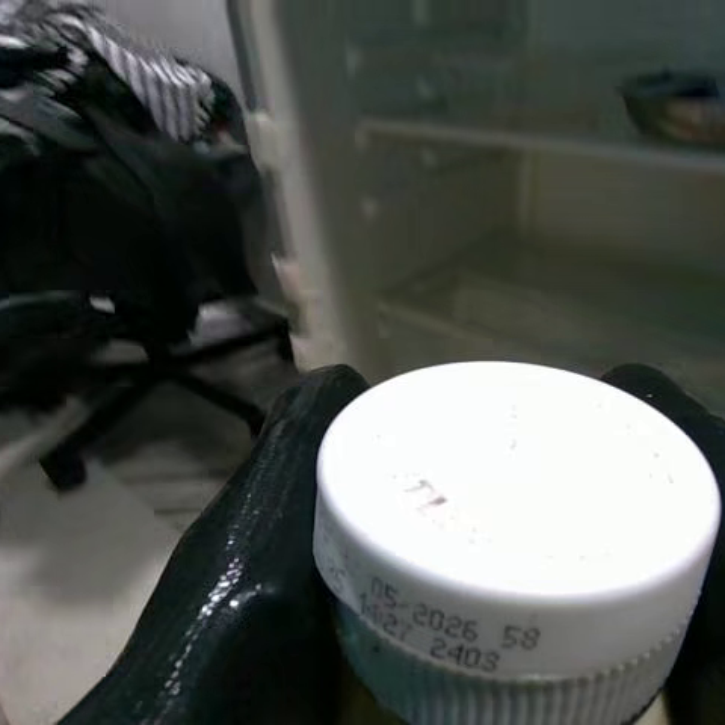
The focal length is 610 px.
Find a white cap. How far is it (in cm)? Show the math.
Location: (520, 520)
Edge pixels: (319, 481), (698, 590)
Size in the image = sqrt((698 - 319)**2 + (590 - 481)**2) = 394 px
Physical size ~ 3.7 cm
Distance from the camera = focal length * physical size / size in the image = 610 * 3.7 / 394 = 5.7 cm
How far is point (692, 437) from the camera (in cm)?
7.0
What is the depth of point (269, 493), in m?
0.062
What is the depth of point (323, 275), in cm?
58.8
